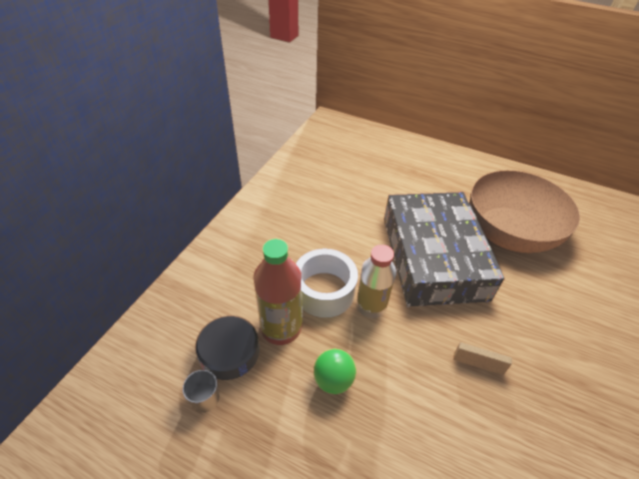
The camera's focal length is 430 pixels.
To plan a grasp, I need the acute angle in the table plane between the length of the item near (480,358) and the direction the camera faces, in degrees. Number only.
73
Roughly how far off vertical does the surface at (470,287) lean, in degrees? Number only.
0
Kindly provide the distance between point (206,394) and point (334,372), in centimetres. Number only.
17.5
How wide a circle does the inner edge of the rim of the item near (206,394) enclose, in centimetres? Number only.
4.0
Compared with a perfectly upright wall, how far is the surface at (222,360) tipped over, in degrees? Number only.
90
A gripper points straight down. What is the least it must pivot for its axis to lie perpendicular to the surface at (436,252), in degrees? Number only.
0
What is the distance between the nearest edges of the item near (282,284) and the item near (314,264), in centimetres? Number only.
1.3
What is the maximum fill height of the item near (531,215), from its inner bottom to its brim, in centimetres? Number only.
6.4
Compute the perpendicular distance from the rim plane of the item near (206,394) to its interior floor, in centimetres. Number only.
3.5
